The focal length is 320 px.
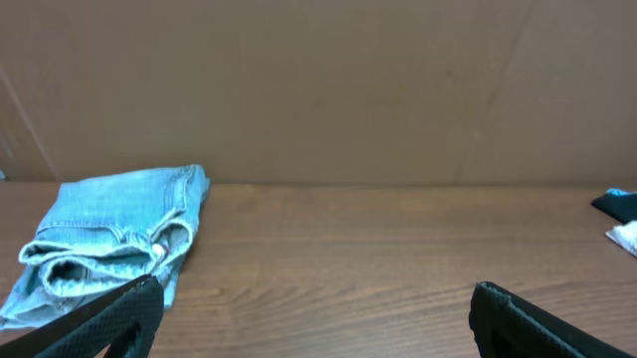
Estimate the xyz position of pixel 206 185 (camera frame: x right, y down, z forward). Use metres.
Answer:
(-0.208, 0.010, 0.593)

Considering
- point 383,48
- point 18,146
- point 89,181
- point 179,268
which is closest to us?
point 179,268

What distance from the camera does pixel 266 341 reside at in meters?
0.379

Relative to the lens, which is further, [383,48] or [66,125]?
[66,125]

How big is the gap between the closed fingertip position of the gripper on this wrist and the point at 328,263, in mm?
404

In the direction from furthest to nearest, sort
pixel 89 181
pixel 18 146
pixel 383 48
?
pixel 18 146 → pixel 89 181 → pixel 383 48

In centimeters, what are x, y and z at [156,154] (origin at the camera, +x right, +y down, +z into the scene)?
(-30.4, -4.7, 60.1)

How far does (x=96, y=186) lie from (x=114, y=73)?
18.6 cm

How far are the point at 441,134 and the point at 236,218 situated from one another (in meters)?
0.410

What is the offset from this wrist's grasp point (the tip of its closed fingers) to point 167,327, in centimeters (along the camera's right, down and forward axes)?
(-18.1, 14.4, 28.9)

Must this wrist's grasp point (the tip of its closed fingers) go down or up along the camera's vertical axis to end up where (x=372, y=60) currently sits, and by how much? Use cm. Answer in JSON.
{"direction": "up", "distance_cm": 22.6}

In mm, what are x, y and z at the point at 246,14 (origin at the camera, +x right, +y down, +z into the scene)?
(-106, -240, 466)

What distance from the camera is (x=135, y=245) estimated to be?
0.395 meters

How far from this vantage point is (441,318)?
419mm

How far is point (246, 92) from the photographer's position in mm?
538

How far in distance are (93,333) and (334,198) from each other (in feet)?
1.864

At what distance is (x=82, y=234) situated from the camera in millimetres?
441

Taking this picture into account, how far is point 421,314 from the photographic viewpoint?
1.388 feet

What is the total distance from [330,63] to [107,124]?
1.309 ft

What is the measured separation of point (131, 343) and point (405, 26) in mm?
525

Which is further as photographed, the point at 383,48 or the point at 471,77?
the point at 471,77

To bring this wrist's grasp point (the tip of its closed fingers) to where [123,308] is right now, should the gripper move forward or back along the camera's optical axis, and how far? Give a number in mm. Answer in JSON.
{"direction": "back", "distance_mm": 18}

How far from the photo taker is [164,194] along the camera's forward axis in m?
0.511

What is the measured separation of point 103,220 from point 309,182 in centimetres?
35.6

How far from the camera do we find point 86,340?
6.5cm

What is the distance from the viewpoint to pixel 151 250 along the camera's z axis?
40.0 centimetres

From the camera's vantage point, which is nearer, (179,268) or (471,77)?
(179,268)
